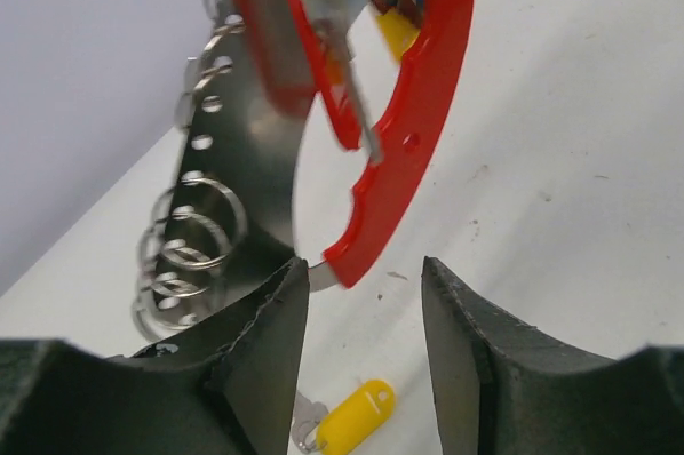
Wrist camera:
Tell me the sideways offset of the yellow tag at pixel (400, 34) relative to the end effector. (in mm)
10 mm to the right.
how far r the fingers from the yellow-tagged key at pixel (367, 409)
(in mm)
Approximately 115 mm.
